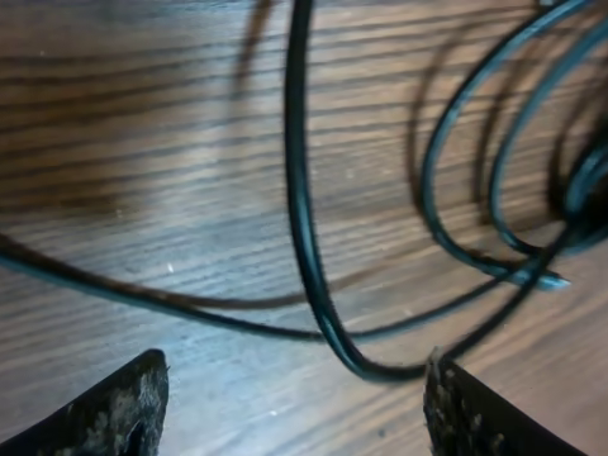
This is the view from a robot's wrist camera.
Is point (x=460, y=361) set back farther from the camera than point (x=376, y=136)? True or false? True.
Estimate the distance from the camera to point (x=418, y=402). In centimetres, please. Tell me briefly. About 19.7 centimetres from the camera.
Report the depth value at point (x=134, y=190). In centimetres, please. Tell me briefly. 11.4 centimetres or so.
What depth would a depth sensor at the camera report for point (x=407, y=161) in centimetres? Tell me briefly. Approximately 14.2 centimetres.
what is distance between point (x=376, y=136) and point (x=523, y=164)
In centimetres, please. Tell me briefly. Best guess: 6.9 centimetres.
